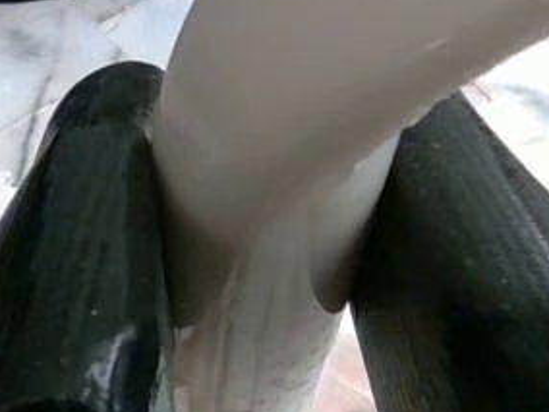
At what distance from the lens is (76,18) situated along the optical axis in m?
1.127

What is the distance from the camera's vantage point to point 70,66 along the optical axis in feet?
3.486

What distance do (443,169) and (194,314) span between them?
0.100 ft

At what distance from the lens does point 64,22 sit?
1116 mm

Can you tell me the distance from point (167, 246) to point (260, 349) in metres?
0.019

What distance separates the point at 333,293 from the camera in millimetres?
81

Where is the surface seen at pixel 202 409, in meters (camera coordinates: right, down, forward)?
(-0.010, 0.026, 0.105)

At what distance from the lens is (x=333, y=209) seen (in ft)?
0.220

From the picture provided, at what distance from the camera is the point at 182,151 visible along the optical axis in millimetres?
67

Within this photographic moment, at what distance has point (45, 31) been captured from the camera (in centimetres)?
109.6

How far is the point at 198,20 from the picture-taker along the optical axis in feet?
0.213

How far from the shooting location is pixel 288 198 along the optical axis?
0.213 feet

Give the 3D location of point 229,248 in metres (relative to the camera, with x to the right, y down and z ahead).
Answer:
(-0.004, 0.004, 0.071)

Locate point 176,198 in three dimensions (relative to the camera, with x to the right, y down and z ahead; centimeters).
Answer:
(-0.9, -0.1, 7.0)
